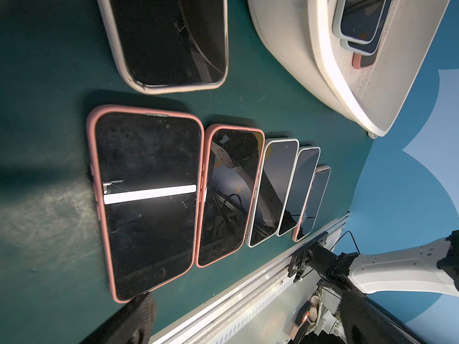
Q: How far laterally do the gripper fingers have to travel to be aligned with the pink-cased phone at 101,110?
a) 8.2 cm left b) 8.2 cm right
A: a
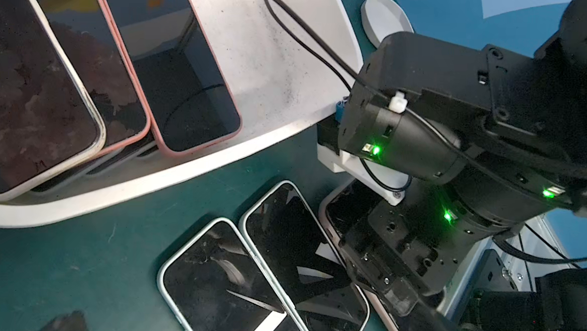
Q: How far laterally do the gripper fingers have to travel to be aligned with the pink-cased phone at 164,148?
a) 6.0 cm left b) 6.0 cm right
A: a
